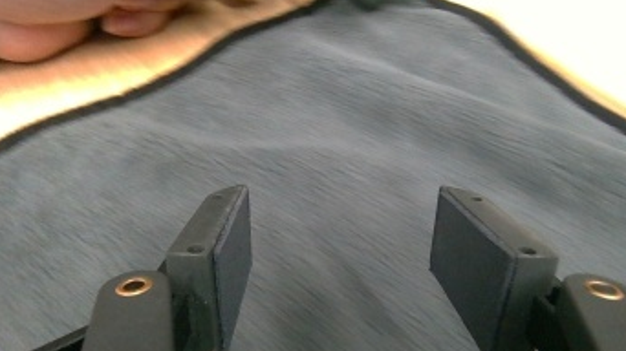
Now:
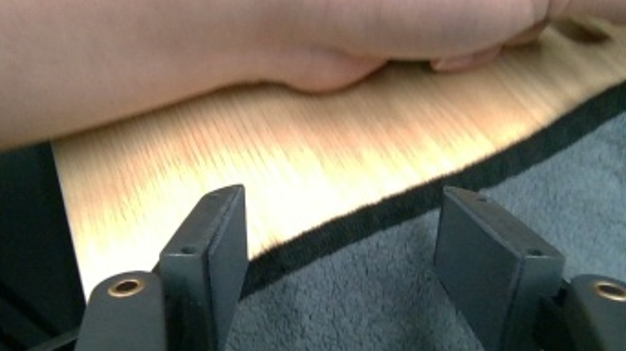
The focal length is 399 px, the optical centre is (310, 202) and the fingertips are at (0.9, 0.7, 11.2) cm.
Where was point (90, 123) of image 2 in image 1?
out of view
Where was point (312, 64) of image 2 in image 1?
out of view
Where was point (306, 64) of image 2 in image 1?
out of view
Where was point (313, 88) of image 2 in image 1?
[20, 58]
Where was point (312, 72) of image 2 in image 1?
[0, 43]
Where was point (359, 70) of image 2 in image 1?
[44, 38]
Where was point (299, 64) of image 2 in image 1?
out of view
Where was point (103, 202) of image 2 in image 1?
out of view
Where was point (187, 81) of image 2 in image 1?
out of view
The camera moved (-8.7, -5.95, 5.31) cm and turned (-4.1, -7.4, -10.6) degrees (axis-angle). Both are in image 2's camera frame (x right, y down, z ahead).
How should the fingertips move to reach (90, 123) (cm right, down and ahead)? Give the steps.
In image 1: out of view, so can't triangulate
Depth by eye ≈ 12.1 cm
Right of the camera = (x - centre x) * depth / focal length = (90 - 310) * 12.1 / 399 = -6.7 cm
Down from the camera = (y - centre y) * depth / focal length = (123 - 202) * 12.1 / 399 = -2.4 cm
From the fingertips = (right, down, depth) - fingertips = (-6.7, -2.4, 12.1) - (0.9, 0.7, 11.2) = (-7.6, -3.1, 0.9) cm
Between the fingers? no
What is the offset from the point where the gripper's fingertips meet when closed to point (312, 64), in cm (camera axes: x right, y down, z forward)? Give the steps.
In image 1: out of view, so can't triangulate
Depth by eye ≈ 11.9 cm
Right of the camera = (x - centre x) * depth / focal length = (312 - 310) * 11.9 / 399 = 0.1 cm
Down from the camera = (y - centre y) * depth / focal length = (64 - 202) * 11.9 / 399 = -4.1 cm
From the fingertips = (right, down, depth) - fingertips = (0.1, -4.1, 11.9) - (0.9, 0.7, 11.2) = (-0.8, -4.8, 0.7) cm
Between the fingers? no
